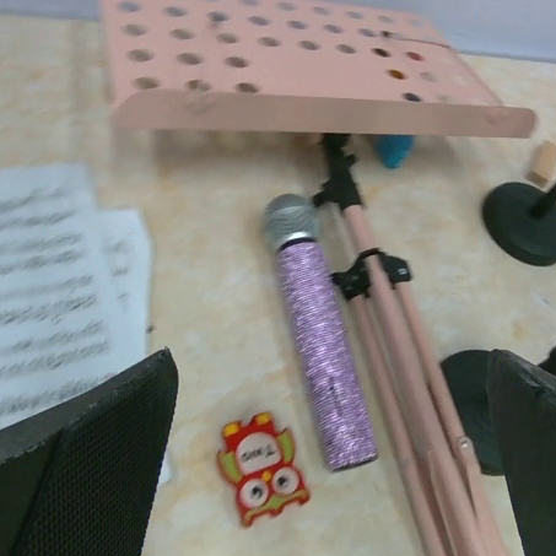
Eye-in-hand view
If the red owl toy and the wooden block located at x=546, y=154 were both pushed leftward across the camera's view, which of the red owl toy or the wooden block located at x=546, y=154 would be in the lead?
the red owl toy

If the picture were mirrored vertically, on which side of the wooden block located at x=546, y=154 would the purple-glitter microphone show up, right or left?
left

